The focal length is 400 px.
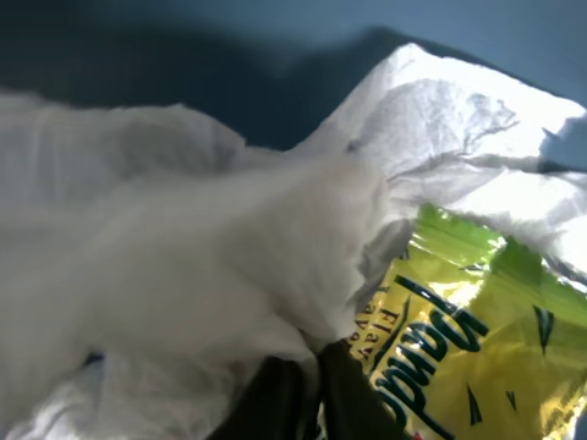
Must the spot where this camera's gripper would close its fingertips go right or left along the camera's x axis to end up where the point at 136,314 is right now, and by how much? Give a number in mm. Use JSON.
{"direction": "left", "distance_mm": 40}

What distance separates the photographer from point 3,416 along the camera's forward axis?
0.11 metres

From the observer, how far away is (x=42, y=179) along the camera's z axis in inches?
3.80

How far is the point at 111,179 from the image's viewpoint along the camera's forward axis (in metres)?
0.10

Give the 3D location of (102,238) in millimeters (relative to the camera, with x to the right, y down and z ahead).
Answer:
(-46, 5, 97)

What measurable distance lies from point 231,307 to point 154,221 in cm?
2.7

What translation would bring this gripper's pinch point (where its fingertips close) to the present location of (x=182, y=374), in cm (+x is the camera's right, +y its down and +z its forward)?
(-2.9, 0.4, 0.2)

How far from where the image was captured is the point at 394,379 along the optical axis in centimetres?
9.1

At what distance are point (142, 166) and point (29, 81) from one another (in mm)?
32

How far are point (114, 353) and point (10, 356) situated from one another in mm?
28

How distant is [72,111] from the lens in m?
0.09

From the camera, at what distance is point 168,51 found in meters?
0.09

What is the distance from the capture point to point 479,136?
0.291 ft

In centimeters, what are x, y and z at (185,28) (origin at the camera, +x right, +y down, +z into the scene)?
(-2.4, -4.3, 9.0)

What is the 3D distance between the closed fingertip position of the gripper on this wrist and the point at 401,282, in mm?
30

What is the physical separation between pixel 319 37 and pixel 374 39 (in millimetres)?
13

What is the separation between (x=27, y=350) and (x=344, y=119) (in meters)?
0.10

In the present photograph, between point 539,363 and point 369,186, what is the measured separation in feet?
0.18

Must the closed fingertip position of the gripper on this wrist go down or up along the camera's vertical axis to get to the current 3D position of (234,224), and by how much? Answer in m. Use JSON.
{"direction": "up", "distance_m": 0.033}

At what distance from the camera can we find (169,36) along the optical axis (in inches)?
3.57

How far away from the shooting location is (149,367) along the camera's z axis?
9.9cm

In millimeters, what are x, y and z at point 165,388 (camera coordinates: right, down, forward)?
(-32, 42, 99)
